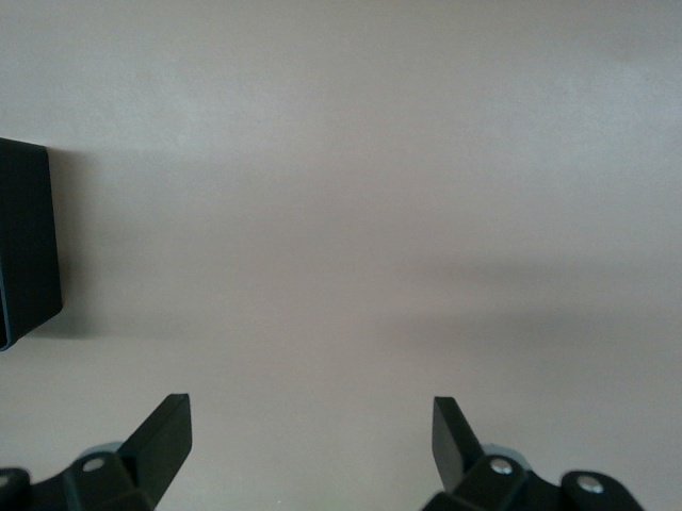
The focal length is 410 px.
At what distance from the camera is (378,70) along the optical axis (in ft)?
1.61

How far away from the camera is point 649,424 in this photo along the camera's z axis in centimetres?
57.8

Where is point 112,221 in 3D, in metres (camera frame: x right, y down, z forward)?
(-0.299, -0.046, 0.530)

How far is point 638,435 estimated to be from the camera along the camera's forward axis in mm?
582

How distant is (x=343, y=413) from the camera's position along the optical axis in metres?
0.58

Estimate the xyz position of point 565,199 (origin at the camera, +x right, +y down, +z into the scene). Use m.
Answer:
(0.280, -0.073, 0.518)

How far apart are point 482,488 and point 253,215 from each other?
0.47 m

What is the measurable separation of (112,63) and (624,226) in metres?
0.67

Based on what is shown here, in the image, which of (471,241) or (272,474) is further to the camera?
(272,474)

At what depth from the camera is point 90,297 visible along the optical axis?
1.805ft

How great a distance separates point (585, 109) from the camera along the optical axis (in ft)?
1.63

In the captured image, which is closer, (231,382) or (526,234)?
(526,234)

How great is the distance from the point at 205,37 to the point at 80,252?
0.32 metres

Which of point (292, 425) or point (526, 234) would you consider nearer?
point (526, 234)

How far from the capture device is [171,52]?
48.9cm

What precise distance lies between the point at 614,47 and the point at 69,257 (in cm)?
72.7

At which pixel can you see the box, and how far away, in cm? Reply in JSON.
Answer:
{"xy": [21, 245], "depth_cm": 46.7}

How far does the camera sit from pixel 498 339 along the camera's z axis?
0.56 metres
